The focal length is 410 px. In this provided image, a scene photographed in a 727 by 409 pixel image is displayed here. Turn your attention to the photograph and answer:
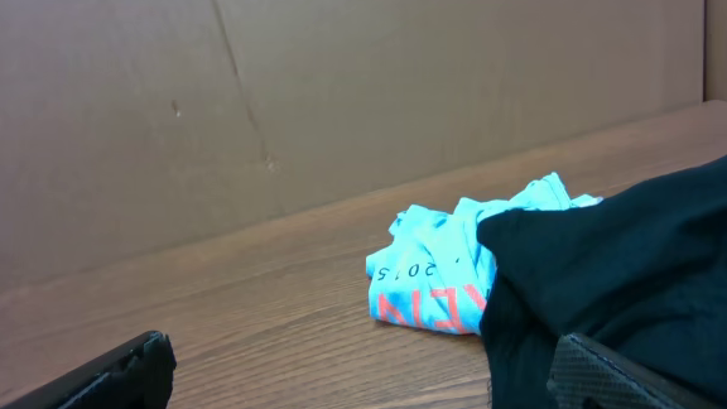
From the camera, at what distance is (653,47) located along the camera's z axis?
592 millimetres

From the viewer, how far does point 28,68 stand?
548mm

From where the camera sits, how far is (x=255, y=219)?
65.6 centimetres

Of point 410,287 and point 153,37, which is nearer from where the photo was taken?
point 410,287

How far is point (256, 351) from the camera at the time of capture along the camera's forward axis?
0.384m

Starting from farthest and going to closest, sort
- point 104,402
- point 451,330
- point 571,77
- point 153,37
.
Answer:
point 571,77
point 153,37
point 451,330
point 104,402

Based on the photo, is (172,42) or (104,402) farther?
(172,42)

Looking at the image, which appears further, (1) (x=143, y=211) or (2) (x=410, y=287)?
(1) (x=143, y=211)

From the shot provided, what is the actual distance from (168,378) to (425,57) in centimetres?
56.0

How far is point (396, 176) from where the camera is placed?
0.643 meters

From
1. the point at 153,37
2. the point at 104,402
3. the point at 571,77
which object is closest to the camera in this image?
the point at 104,402

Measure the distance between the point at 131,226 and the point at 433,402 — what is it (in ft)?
1.837

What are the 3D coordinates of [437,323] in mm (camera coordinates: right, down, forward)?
(60, 97, 335)

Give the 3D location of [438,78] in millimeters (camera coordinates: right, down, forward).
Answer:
(108, -181, 591)

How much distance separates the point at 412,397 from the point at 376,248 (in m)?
0.214

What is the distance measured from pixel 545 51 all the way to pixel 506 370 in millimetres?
480

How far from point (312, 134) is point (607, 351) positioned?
0.560 m

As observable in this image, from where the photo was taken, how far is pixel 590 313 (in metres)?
0.254

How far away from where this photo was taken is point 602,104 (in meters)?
0.621

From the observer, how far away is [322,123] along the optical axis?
604 mm

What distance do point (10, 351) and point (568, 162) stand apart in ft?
2.492

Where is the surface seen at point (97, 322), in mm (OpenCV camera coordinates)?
(-335, 149, 511)

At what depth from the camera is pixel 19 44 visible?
536 millimetres
